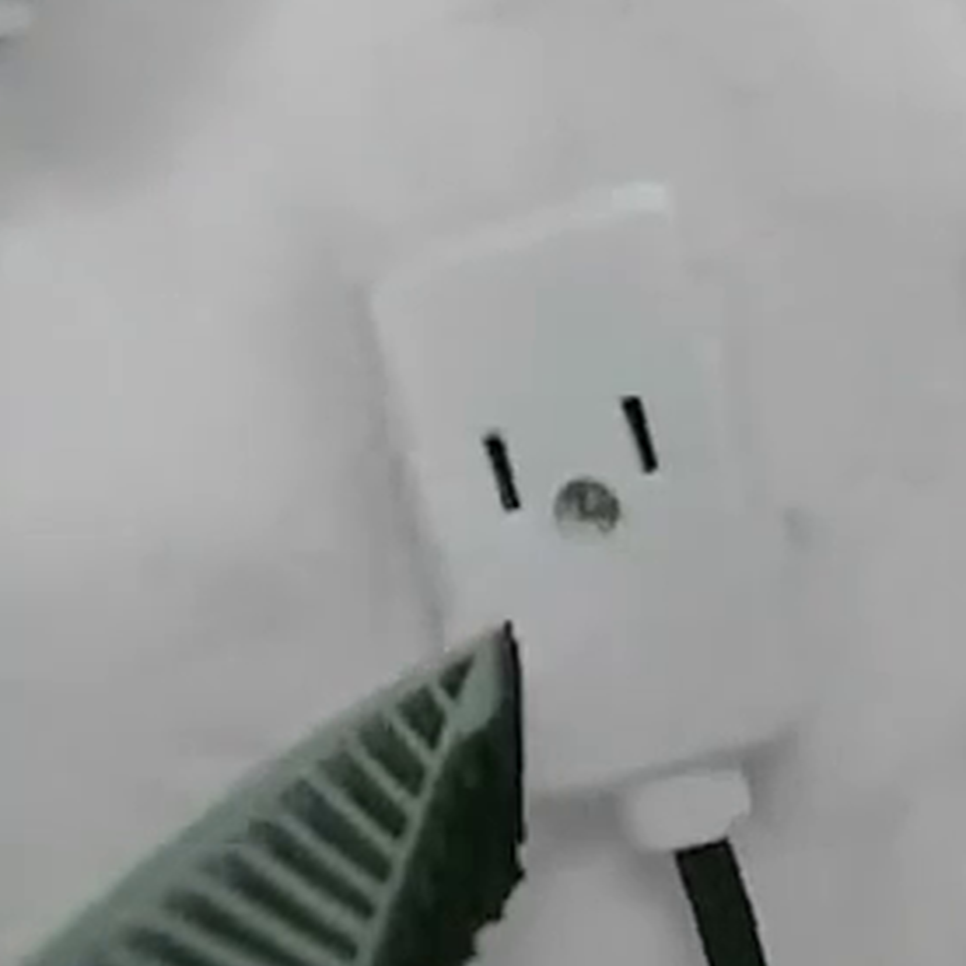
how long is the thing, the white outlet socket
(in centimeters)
Approximately 5.1 centimetres.
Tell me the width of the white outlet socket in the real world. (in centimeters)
It's about 2.9 centimetres across.
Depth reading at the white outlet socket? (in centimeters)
14.1 centimetres or so.
